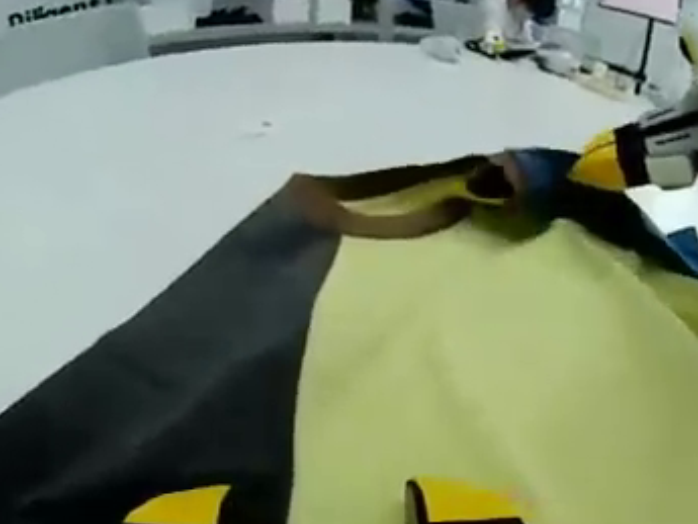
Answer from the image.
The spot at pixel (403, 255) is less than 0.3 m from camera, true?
yes

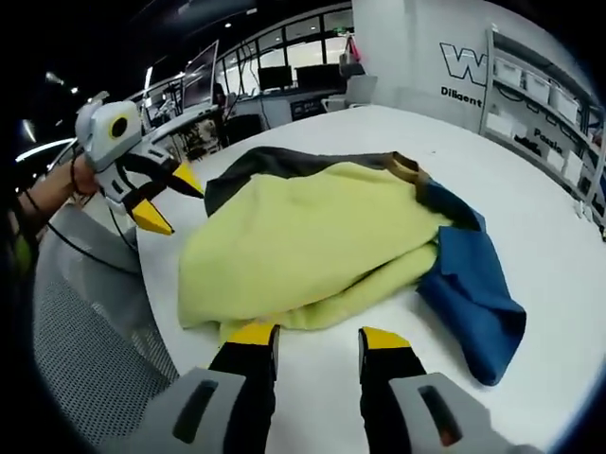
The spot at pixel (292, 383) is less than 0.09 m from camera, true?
no

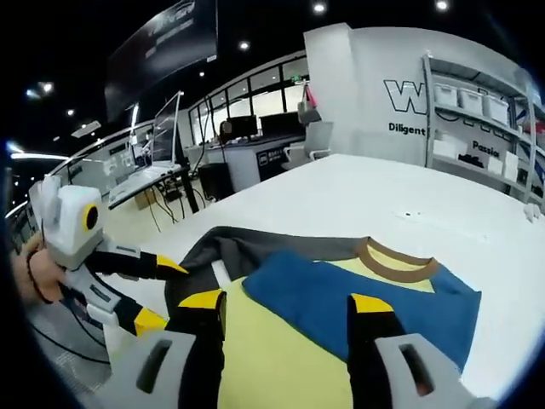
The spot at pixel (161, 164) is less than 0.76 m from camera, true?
yes

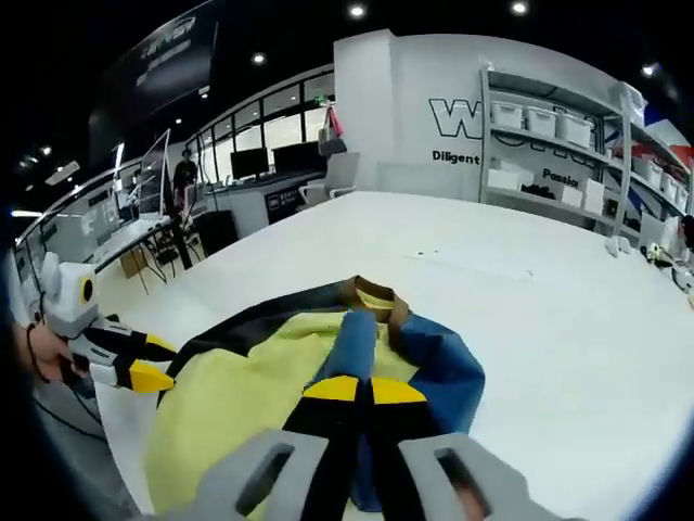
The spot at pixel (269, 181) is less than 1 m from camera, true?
no

